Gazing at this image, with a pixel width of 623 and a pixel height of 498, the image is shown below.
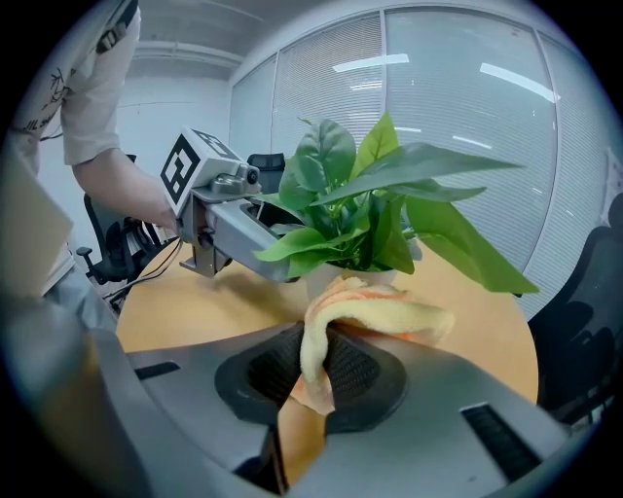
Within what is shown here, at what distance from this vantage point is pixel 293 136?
1.107 m

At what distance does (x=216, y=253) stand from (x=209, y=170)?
0.299ft

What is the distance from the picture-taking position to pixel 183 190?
0.114 meters

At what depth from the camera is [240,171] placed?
5.95 inches

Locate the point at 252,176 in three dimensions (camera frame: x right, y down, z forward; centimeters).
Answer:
(-7.4, -8.7, 16.2)

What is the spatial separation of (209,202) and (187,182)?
0.119ft

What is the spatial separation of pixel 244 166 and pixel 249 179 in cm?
1.6

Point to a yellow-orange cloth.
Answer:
(375, 312)

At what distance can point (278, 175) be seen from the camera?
120.1cm

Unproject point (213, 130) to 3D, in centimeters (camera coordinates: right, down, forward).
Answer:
(-147.6, -174.0, 158.8)

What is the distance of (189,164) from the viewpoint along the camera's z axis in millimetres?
107

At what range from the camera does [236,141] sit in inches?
65.22

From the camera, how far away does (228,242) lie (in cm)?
12.6

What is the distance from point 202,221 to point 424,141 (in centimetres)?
105.0

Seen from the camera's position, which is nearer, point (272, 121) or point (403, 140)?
point (403, 140)

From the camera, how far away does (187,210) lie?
120 millimetres

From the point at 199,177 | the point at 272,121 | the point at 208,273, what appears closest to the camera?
the point at 199,177

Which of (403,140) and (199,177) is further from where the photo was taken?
(403,140)
